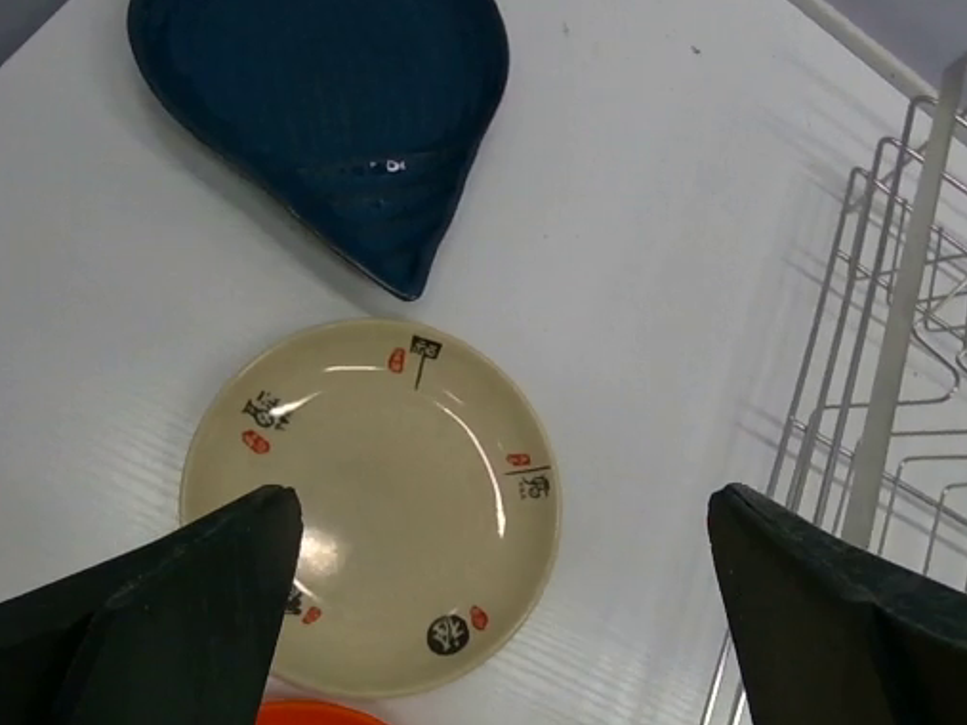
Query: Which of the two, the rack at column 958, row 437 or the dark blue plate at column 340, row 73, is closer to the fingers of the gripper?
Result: the dark blue plate
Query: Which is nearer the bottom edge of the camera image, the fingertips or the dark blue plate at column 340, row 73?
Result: the fingertips
